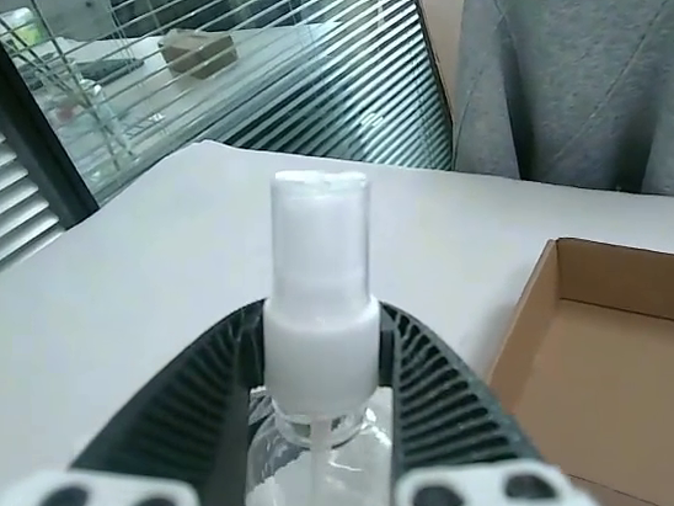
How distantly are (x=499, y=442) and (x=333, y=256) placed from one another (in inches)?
1.92

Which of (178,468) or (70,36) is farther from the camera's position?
(70,36)

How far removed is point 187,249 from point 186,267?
0.03 m

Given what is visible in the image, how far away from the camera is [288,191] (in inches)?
4.56

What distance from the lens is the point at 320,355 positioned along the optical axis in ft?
0.39

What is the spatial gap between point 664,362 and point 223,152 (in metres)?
0.60

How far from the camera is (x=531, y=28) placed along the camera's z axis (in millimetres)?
466

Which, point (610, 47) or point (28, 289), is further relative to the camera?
point (28, 289)

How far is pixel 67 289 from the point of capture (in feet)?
1.94

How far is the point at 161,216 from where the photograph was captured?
0.67 meters

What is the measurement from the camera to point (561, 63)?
0.47 meters

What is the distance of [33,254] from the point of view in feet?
2.20

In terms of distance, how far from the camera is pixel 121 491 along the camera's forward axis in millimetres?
75

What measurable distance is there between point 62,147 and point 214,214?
0.24m

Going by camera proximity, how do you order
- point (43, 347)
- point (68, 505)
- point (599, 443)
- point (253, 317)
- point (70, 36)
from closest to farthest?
point (68, 505), point (253, 317), point (599, 443), point (43, 347), point (70, 36)

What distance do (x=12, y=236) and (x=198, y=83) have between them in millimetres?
395

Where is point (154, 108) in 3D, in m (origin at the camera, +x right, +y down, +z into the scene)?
(-0.288, -0.227, 0.870)

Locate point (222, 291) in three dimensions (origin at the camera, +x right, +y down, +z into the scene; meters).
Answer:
(-0.109, 0.036, 0.525)

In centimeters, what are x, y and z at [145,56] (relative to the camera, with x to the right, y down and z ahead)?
(-29.3, -30.2, 84.5)

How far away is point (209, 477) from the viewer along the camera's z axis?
0.09m

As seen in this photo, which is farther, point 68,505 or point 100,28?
point 100,28

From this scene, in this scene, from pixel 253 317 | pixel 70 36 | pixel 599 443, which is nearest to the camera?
pixel 253 317
